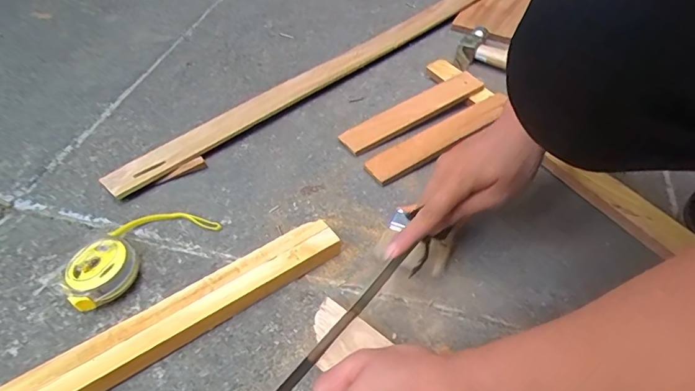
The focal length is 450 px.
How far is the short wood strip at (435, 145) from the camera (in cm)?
55.0
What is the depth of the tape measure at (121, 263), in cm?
45.2
